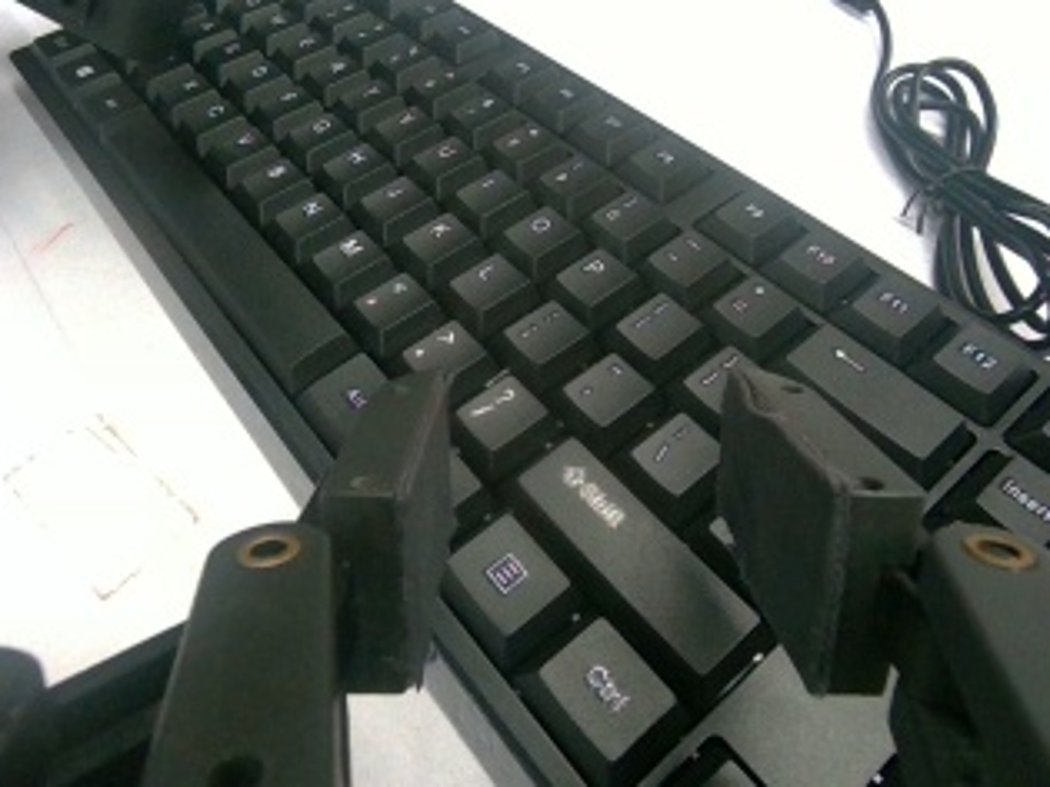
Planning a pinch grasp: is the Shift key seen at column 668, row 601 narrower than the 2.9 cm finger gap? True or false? True.
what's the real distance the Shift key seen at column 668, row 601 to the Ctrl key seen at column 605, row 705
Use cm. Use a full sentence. In the real scene, the Shift key seen at column 668, row 601 and the Ctrl key seen at column 605, row 705 are separated by 2 cm, point to point.
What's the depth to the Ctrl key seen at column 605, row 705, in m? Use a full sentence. Seen from the camera, the Ctrl key seen at column 605, row 705 lies at a depth of 0.11 m.
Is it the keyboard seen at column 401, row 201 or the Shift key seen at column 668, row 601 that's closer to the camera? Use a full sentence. When the keyboard seen at column 401, row 201 and the Shift key seen at column 668, row 601 are compared by distance to the camera, the closer is the Shift key.
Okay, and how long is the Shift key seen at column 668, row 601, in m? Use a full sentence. Measured along its longest side, the Shift key seen at column 668, row 601 is about 0.05 m.
